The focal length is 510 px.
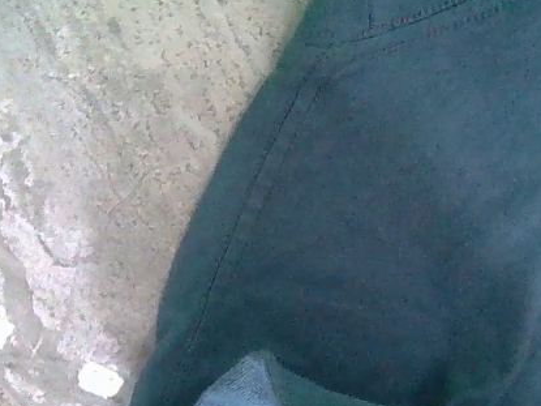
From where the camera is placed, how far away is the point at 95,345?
17.3 cm

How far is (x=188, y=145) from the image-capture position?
0.550 ft

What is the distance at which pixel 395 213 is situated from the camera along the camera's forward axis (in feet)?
0.577

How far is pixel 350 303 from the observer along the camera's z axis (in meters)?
0.178

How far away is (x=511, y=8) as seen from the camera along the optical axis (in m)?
0.169

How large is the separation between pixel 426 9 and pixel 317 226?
0.078 metres

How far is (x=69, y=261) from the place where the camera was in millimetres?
167

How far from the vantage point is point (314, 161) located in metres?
0.168

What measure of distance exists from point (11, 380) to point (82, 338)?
0.087ft

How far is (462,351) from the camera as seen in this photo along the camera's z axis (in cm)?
18.8

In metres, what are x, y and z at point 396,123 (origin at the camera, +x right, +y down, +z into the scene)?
(0.042, -0.026, 0.170)

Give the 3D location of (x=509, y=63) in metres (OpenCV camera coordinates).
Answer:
(0.082, -0.048, 0.173)

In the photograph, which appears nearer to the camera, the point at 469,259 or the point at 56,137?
the point at 56,137

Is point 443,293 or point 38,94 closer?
point 38,94

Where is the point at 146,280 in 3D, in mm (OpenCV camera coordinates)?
(-41, 26, 172)

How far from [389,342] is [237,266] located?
0.063 m

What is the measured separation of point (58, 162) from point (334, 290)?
9.7 centimetres

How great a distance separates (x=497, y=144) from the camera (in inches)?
7.03

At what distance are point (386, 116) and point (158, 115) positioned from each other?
73mm

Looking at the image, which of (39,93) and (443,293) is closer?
(39,93)
